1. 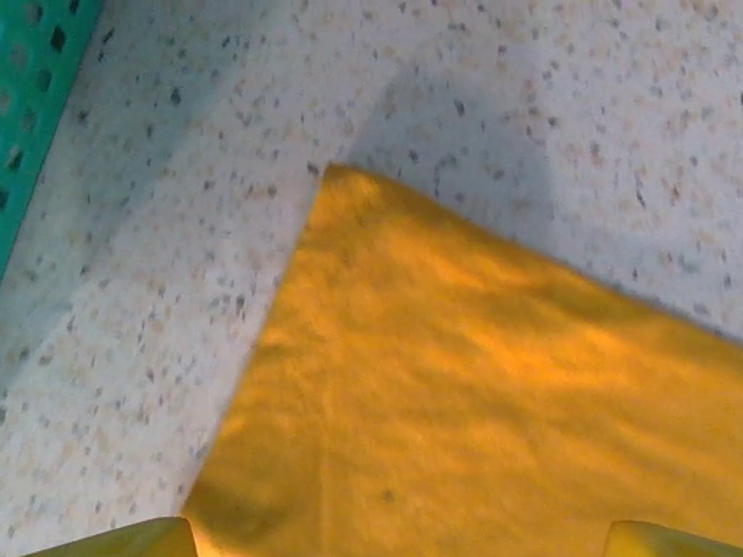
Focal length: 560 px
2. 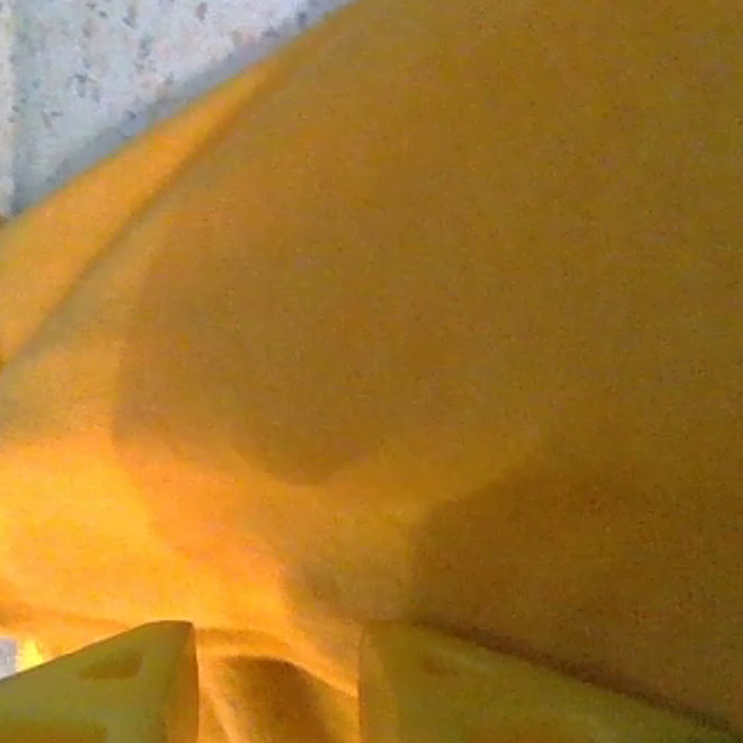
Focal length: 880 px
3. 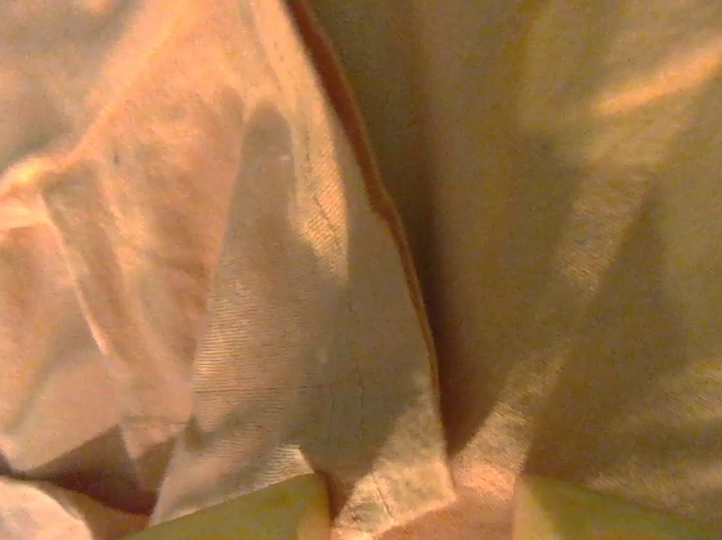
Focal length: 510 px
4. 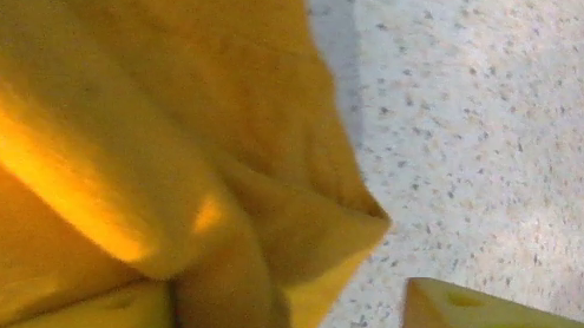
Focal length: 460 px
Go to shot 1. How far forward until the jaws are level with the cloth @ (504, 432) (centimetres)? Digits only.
6.1
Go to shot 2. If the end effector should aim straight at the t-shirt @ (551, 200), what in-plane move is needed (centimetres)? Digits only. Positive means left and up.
(-2.3, +5.0)
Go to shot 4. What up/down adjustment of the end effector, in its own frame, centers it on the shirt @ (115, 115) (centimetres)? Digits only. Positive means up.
+4.0
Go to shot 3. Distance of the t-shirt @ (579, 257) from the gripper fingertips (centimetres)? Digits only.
5.2
